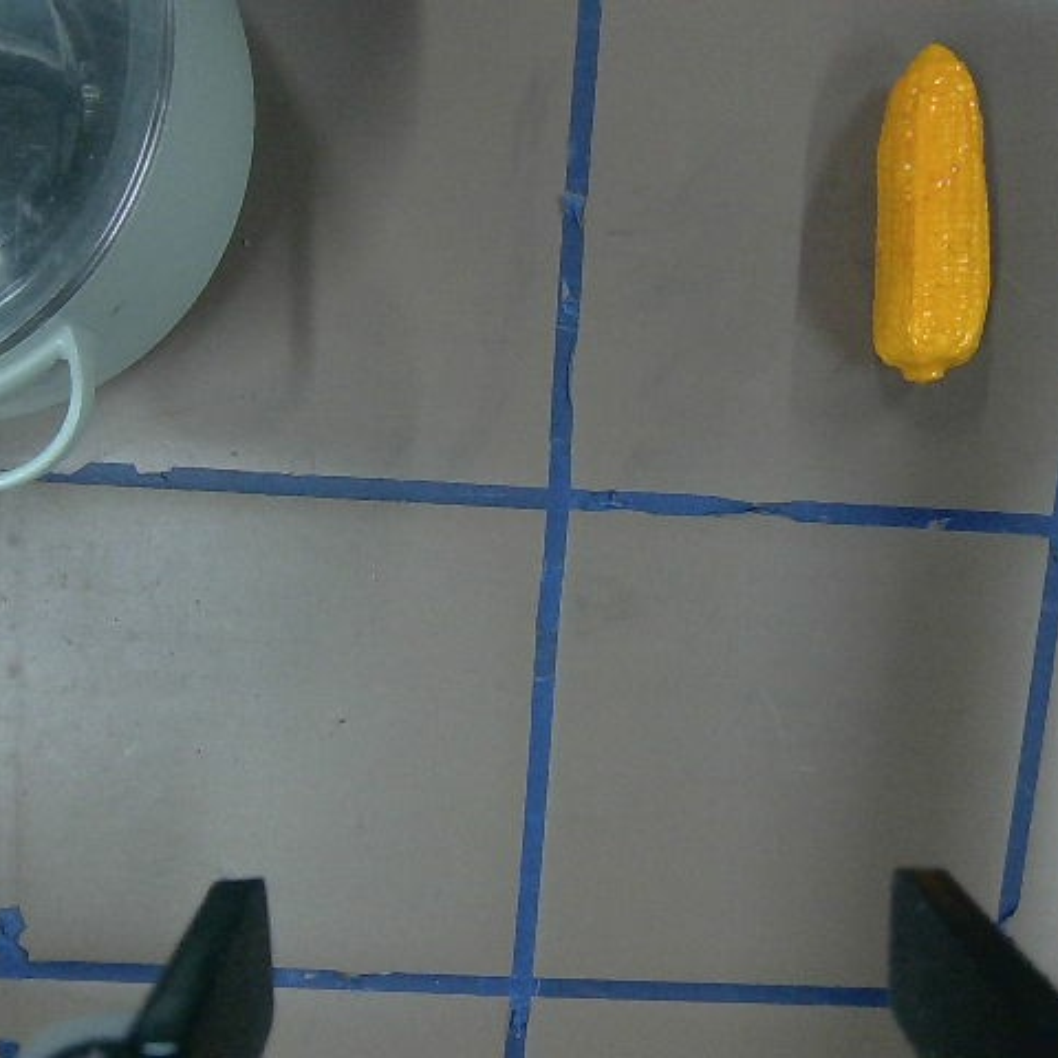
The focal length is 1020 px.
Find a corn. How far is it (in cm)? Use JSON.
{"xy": [933, 210], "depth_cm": 41.1}
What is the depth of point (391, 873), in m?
0.479
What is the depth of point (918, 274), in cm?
41.5
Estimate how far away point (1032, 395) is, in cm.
46.2
